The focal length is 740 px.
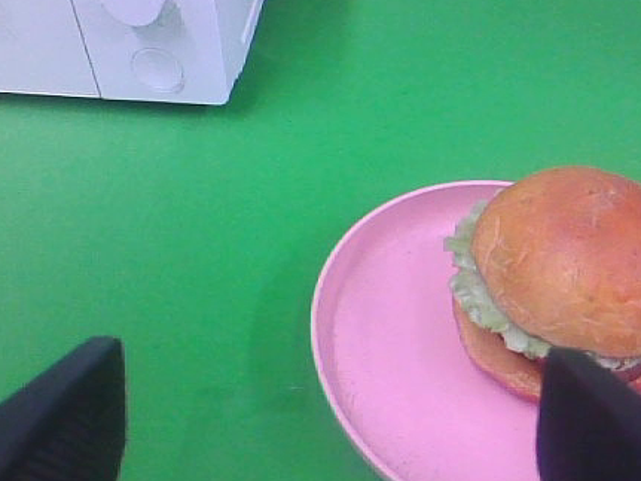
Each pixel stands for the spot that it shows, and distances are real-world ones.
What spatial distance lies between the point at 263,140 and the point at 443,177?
0.420 ft

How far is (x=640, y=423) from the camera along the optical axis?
0.095 m

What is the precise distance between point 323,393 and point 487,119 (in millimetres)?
245

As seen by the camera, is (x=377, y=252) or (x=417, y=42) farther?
(x=417, y=42)

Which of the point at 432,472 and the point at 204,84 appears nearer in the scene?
the point at 432,472

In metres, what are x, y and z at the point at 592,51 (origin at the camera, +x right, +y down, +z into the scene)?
(0.216, -0.150, 0.579)

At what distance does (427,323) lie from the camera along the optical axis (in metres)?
0.417

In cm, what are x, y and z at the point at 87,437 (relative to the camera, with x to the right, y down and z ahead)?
(-3.0, 2.5, 10.0)

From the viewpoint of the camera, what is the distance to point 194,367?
16.04 inches

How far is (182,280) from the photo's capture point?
0.443 metres

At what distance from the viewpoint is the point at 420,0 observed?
0.627m

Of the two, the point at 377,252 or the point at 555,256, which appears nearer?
the point at 555,256

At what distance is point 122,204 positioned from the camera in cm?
48.3

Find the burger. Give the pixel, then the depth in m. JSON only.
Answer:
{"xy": [585, 264], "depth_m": 0.323}

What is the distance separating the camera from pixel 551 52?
0.580m

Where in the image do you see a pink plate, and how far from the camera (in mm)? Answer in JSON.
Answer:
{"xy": [384, 378], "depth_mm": 395}

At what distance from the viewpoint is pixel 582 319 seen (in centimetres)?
32.1

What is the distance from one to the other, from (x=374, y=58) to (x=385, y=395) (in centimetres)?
29.0

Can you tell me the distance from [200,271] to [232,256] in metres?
0.022
